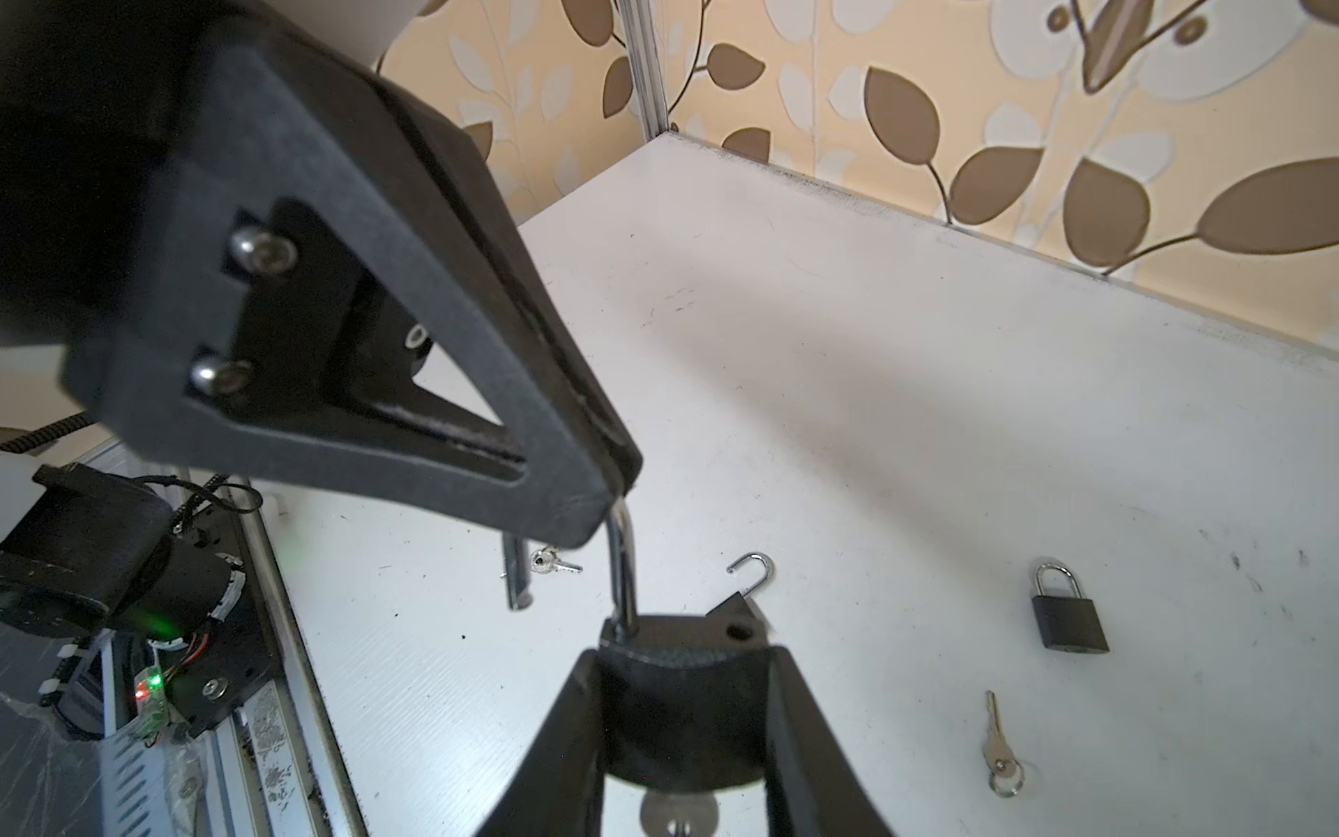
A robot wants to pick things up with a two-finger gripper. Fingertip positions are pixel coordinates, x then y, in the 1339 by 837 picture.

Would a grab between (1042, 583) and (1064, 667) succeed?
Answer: Yes

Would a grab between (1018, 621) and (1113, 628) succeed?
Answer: Yes

